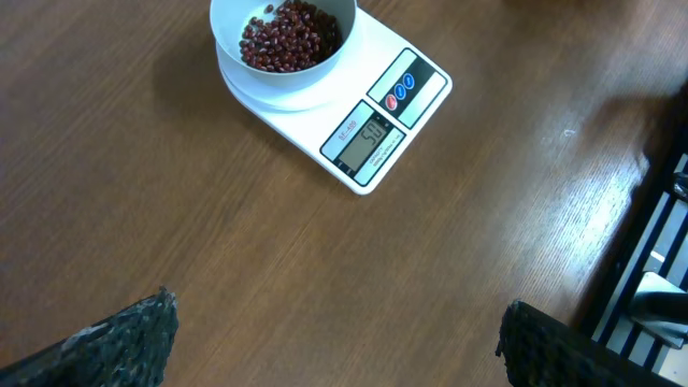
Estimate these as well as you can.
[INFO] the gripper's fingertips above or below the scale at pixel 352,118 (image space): below
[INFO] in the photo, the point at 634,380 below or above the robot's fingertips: below
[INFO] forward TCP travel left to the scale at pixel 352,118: 26 centimetres
